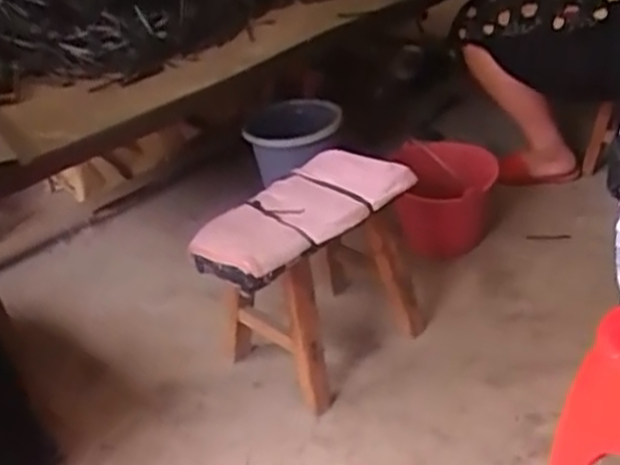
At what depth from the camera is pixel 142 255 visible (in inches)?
83.32

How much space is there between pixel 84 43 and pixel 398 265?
0.833 meters

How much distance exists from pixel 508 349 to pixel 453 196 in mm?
393

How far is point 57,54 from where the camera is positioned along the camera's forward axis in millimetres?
1708

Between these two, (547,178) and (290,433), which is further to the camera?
(547,178)

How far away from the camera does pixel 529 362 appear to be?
1.452m

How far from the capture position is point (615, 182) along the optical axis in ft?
2.745

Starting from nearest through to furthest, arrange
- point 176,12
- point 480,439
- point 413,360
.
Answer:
point 480,439, point 413,360, point 176,12

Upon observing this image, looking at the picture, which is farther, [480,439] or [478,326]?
[478,326]

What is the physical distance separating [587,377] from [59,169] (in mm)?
1805

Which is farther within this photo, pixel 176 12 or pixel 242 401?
pixel 176 12

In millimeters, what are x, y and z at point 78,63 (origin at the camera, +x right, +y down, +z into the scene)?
(-494, -361, 1655)

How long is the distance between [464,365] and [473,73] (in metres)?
0.970

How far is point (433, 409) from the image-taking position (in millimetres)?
1441

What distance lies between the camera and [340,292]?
1.752 meters

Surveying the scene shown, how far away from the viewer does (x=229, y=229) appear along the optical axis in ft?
4.462

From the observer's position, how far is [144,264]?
209.9 centimetres

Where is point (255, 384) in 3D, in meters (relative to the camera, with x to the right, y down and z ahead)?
(-0.111, 0.307, 1.556)

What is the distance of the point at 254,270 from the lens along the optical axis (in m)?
1.265

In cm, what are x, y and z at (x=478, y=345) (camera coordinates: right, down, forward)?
(33.7, 22.6, 153.1)

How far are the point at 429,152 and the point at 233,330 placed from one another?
1.959ft

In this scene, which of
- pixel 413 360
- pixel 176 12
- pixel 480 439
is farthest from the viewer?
pixel 176 12

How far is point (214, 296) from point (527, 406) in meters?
0.758
